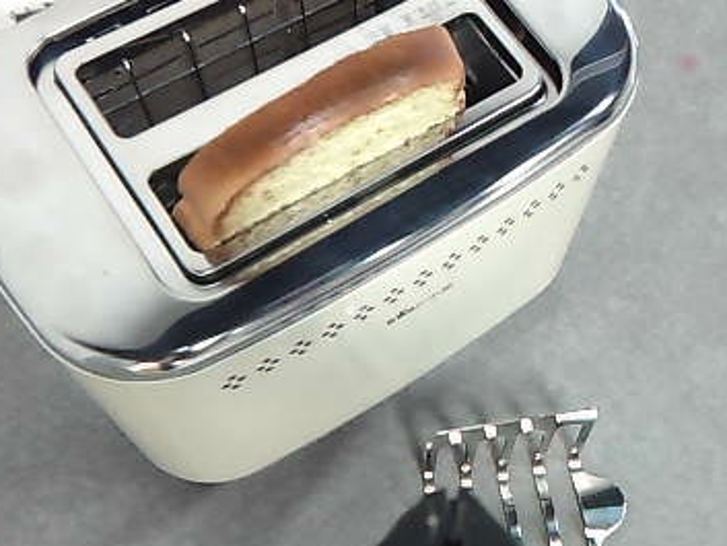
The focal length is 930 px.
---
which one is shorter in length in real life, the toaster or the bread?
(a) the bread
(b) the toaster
(a) the bread
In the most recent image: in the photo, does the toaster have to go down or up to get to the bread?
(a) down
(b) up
(b) up
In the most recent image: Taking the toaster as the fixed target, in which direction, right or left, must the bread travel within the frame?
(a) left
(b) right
(a) left
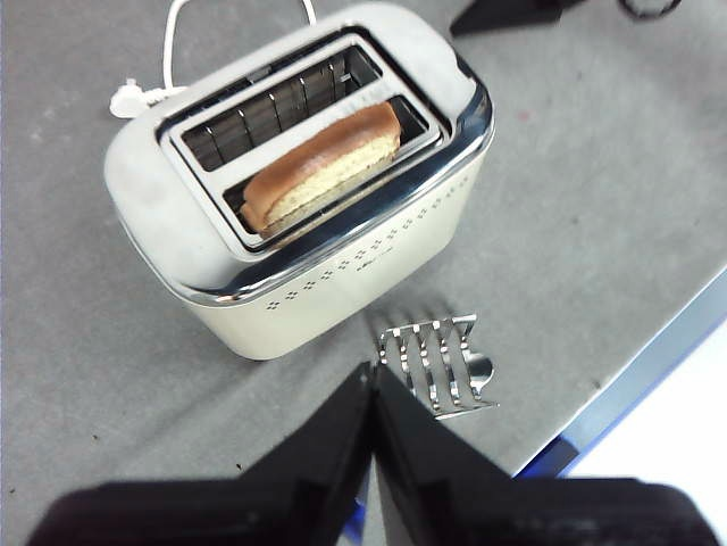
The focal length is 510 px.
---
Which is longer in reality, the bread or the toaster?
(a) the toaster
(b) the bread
(a) the toaster
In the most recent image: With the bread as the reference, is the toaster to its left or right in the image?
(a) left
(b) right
(a) left
